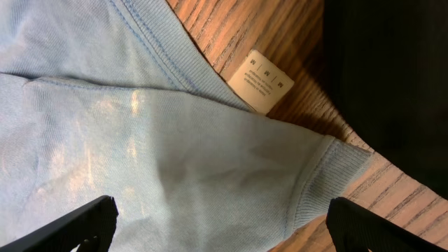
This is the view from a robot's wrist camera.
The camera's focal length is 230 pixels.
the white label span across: 2.6 cm
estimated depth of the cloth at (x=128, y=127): 13.2 cm
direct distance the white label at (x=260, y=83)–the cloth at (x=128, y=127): 7.9 cm
